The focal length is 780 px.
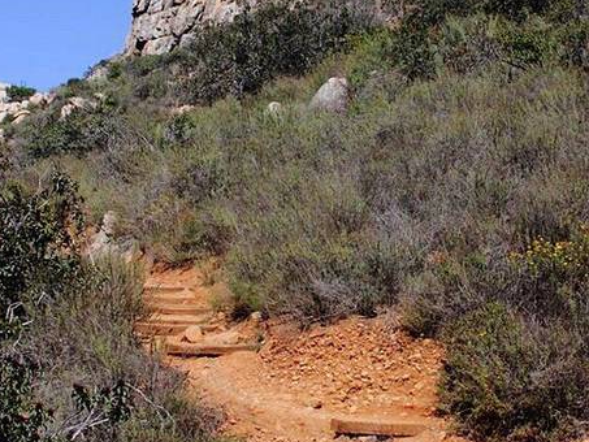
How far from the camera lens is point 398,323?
619cm

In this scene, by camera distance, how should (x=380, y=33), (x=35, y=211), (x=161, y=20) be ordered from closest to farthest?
(x=35, y=211), (x=380, y=33), (x=161, y=20)

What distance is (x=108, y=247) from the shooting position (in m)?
9.10

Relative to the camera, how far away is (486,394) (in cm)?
500

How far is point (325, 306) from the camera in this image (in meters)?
6.58

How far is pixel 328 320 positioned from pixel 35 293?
2.40 meters

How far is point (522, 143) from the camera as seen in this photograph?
7684 mm

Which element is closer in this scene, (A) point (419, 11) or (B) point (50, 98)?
(A) point (419, 11)

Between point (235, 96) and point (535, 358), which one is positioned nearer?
point (535, 358)

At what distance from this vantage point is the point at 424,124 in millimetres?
9024

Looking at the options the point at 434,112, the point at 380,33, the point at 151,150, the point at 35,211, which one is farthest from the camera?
the point at 380,33

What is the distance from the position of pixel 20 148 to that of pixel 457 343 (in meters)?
12.5

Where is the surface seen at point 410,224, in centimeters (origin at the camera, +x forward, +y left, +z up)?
(691, -102, -3)

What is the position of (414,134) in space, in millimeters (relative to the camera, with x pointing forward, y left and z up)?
(8700, -1334, 967)

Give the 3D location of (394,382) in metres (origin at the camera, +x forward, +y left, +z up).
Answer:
(5.80, -0.73, -1.18)

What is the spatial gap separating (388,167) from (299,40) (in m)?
8.91

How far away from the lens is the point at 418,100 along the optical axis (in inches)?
401

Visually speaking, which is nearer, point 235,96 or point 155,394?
point 155,394

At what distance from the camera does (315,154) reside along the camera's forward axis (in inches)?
372

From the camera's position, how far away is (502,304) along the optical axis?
557 centimetres

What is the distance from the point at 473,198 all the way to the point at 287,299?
1.88m

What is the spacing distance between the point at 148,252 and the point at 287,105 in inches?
173

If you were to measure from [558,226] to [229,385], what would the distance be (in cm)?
291
